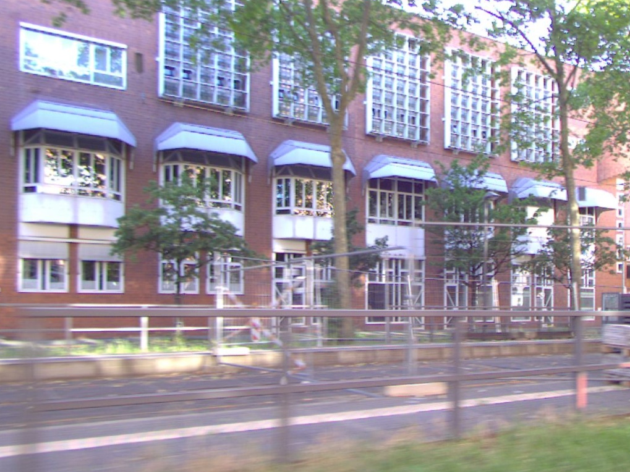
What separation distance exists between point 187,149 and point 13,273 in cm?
887

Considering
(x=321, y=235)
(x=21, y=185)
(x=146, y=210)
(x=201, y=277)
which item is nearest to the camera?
(x=146, y=210)

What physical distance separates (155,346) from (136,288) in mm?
15231

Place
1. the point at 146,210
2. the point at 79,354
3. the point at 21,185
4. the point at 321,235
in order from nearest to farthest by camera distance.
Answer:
the point at 79,354 → the point at 146,210 → the point at 21,185 → the point at 321,235

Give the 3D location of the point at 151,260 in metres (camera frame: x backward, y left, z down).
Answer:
(-28.49, 7.30, 1.12)

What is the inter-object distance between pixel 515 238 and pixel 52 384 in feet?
110

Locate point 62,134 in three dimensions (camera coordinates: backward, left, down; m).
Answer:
(-26.99, 10.35, -3.94)

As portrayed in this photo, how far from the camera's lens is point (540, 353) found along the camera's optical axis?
1471cm

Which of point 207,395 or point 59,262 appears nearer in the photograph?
point 207,395

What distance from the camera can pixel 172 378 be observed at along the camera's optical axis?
1052 centimetres

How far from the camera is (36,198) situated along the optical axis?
85.7 feet

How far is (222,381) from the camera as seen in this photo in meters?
10.2

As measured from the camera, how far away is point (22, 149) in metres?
26.8

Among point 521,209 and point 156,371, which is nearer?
point 156,371

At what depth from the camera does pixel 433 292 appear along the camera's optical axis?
117 ft

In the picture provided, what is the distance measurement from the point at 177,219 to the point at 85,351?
41.1 feet

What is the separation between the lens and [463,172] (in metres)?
32.6

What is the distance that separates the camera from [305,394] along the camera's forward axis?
8898mm

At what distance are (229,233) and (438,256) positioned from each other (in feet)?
37.3

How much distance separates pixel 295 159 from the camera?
32.1 m

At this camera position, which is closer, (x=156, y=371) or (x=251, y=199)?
(x=156, y=371)

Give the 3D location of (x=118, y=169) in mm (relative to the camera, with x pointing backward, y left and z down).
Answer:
(-28118, 8510, -2730)

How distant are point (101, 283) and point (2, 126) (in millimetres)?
7047
